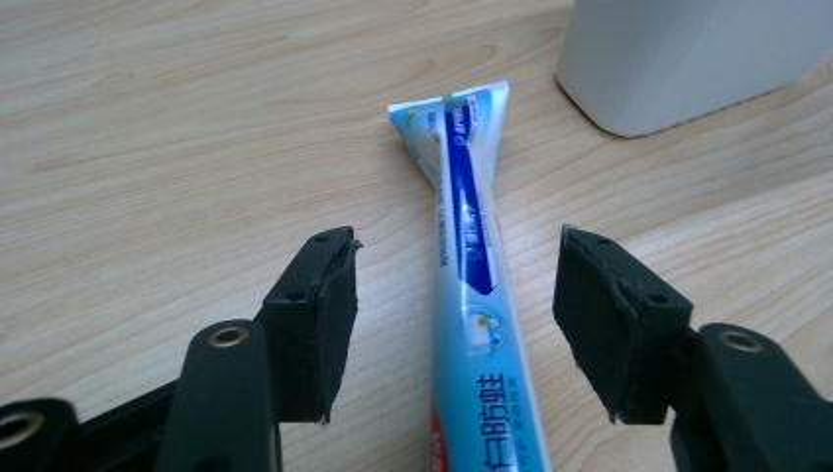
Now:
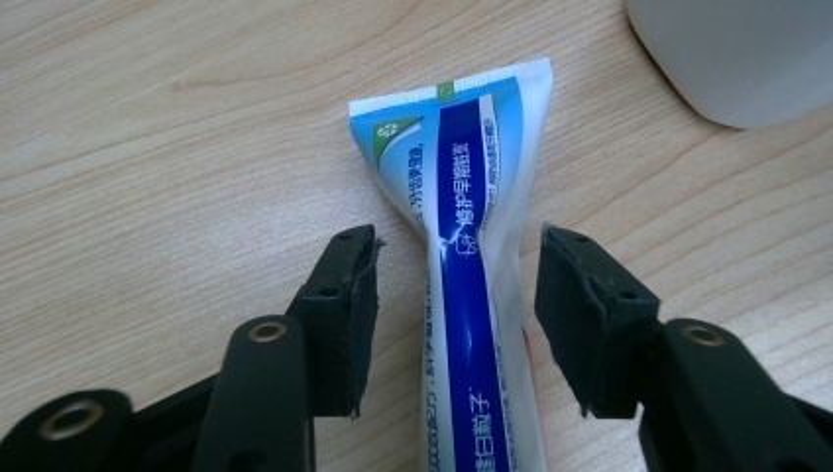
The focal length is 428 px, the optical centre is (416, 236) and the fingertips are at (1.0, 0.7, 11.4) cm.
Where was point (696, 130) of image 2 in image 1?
[601, 138]
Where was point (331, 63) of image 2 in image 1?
[372, 95]
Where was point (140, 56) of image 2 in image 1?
[248, 86]
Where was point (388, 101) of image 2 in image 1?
[412, 104]
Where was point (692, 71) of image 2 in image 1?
[595, 94]
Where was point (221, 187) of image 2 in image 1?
[296, 157]
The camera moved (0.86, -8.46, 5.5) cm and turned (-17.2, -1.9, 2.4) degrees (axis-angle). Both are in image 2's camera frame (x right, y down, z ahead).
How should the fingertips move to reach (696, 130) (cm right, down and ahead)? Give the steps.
In image 1: (601, 138)
Lens distortion: small
Corrected for the turn = (601, 138) rotated by (17.2, 1.9, -2.4) degrees = (636, -25)
Parallax in y = -25 − 130 = -155 px
Pixels from centre = -25 − 236 = -261 px
Depth = (focal length × move down − pixels from centre × move ahead) / parallax = (428 × (-8.46) − (-261) × 5.5) / (-155) = (-3620.88 − (-1435.5)) / (-155) = -2185.38 / (-155) = 14.1 cm
Right of the camera = (x − centre x) × depth / focal length = (696 − 416) × 14.1 / 428 = 9.2 cm
Down from the camera = (y − centre y) × depth / focal length = (130 − 236) × 14.1 / 428 = -3.5 cm
From the fingertips = (right, down, depth) − fingertips = (9.2, -3.5, 14.1) − (1.0, 0.7, 11.4) = (8.2, -4.2, 2.7) cm
Would the fingertips close on that exact spot? no
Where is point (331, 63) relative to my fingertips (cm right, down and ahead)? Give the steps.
In image 1: (372, 95)
Lens distortion: small
Corrected for the turn = (372, 95) rotated by (17.2, 1.9, -2.4) degrees = (371, -66)
Parallax in y = -66 − 63 = -129 px
Pixels from centre = -66 − 236 = -302 px
Depth = (focal length × move down − pixels from centre × move ahead) / parallax = (428 × (-8.46) − (-302) × 5.5) / (-129) = (-3620.88 − (-1661)) / (-129) = -1959.88 / (-129) = 15.2 cm
Right of the camera = (x − centre x) × depth / focal length = (331 − 416) × 15.2 / 428 = -3.0 cm
Down from the camera = (y − centre y) × depth / focal length = (63 − 236) × 15.2 / 428 = -6.1 cm
From the fingertips = (right, down, depth) − fingertips = (-3.0, -6.1, 15.2) − (1.0, 0.7, 11.4) = (-4.0, -6.8, 3.8) cm
Would the fingertips close on that exact spot? no
